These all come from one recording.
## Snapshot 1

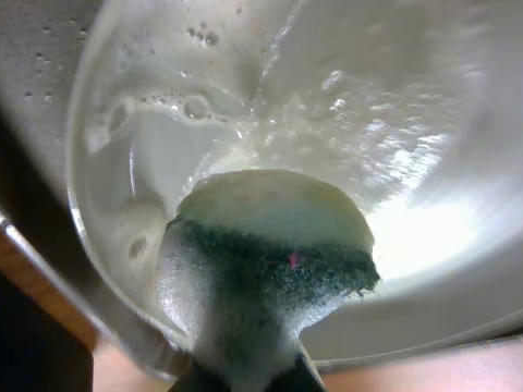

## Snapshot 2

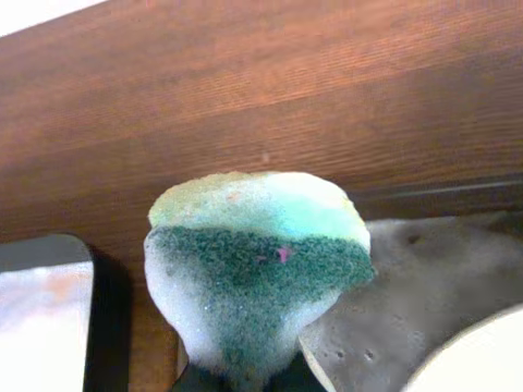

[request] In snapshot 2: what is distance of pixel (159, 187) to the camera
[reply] roughly 222 millimeters
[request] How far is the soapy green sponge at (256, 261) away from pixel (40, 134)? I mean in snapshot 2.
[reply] roughly 270 millimeters
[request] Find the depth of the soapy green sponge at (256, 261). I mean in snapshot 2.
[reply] roughly 73 millimeters
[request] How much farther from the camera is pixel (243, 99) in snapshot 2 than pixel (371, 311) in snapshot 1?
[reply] 54 millimeters
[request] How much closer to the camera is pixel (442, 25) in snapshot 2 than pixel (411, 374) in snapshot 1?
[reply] 50 millimeters
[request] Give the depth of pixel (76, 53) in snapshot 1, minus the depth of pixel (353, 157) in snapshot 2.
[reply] -112 millimeters
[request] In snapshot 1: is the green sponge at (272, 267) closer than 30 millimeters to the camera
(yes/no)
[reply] no
